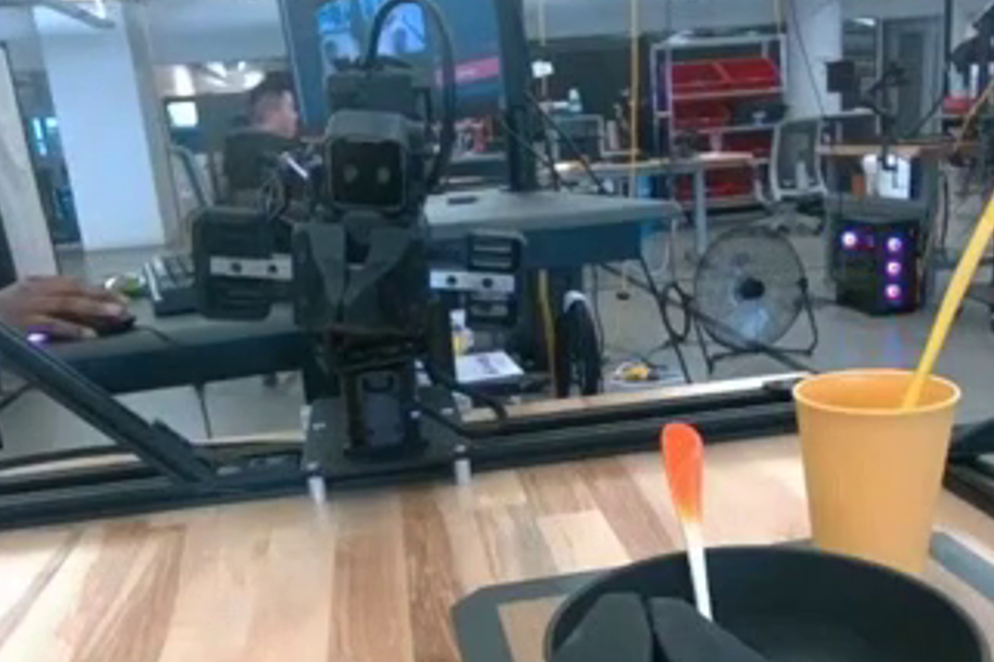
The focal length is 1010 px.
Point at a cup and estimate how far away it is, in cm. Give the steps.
Position in the image: (874, 447)
Edge pixels: (804, 451), (941, 478)
Apparent span = sqrt((941 - 804)**2 + (478 - 451)**2) = 140 px
Real span ~ 6.8 cm
Depth = focal length * real span / apparent span = 1010 * 6.8 / 140 = 49.1 cm
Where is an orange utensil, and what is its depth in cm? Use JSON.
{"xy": [682, 447], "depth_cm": 44.3}
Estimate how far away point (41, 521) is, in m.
0.720
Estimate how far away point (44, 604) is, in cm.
59.1
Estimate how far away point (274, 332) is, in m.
1.081
